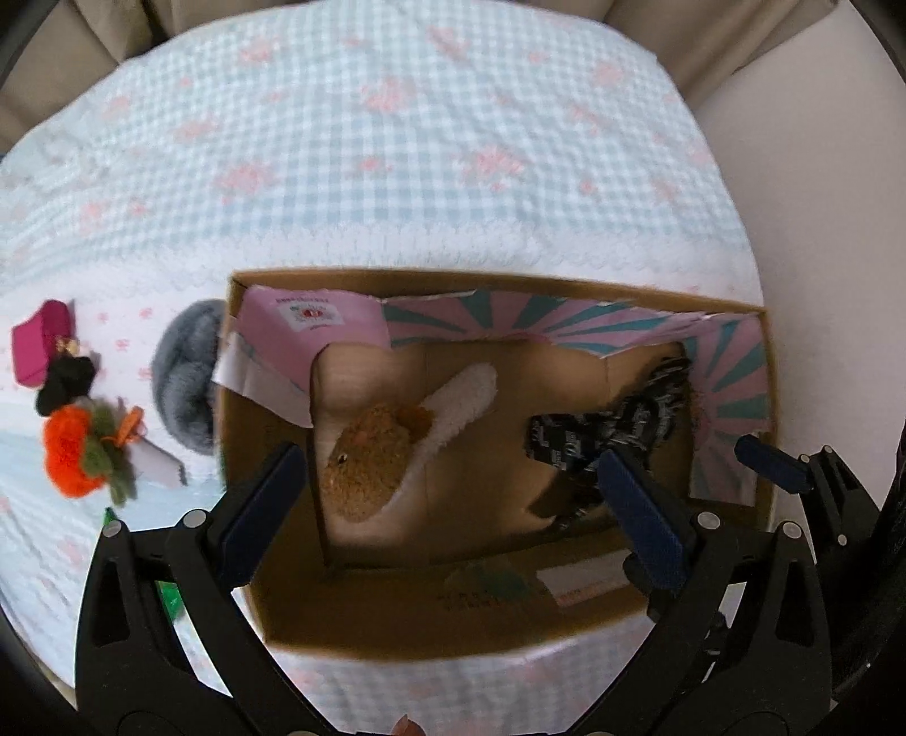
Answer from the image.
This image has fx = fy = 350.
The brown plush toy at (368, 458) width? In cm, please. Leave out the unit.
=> 4.0
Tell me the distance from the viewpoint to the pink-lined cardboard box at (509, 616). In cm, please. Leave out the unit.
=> 13.3
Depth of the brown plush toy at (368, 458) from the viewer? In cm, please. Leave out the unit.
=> 16.6
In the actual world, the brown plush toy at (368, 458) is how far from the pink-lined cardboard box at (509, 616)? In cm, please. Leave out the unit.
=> 10.9
